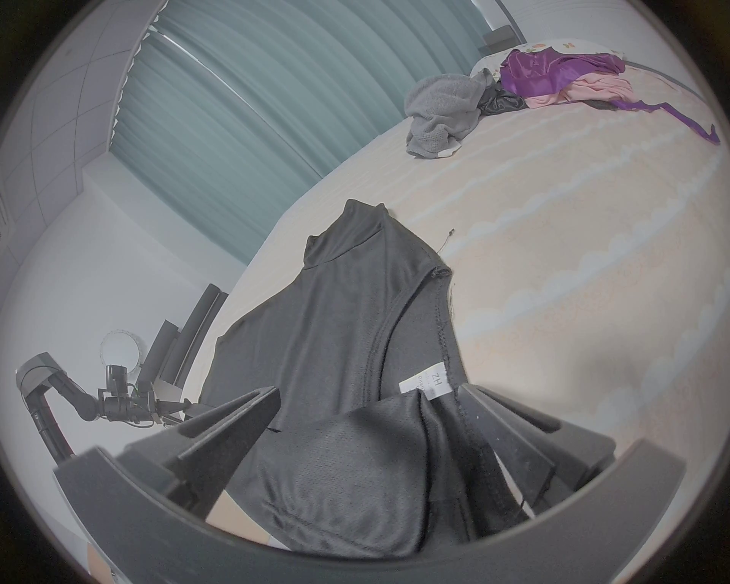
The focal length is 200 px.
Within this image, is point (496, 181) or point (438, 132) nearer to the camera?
point (496, 181)

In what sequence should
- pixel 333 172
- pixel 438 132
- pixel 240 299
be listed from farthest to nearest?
pixel 333 172 > pixel 240 299 > pixel 438 132

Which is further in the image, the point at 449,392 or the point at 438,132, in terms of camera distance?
the point at 438,132

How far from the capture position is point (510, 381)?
0.085 meters

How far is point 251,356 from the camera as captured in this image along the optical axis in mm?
293

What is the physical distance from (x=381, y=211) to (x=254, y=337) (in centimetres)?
30.0

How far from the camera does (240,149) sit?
49.67 inches

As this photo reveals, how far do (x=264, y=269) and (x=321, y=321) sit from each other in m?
0.507

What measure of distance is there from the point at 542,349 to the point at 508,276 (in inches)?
2.16

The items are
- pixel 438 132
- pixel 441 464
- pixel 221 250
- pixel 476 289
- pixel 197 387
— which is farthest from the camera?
pixel 221 250

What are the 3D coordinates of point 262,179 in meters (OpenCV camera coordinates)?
(-0.916, -1.009, 1.492)

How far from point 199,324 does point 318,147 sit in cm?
208.7

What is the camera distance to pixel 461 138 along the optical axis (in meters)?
0.280

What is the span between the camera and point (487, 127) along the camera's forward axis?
0.817 feet

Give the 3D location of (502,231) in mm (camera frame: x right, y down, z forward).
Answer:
(113, -50, 137)

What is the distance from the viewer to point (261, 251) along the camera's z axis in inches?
38.30

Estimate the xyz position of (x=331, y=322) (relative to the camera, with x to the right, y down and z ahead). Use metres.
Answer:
(-0.035, 0.033, 0.206)

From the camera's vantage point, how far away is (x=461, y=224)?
0.562 ft

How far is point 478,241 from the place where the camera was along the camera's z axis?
14.8 cm

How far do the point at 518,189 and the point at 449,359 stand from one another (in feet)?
0.564

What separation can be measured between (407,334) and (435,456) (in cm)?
8.3

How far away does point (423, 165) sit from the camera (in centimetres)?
30.0
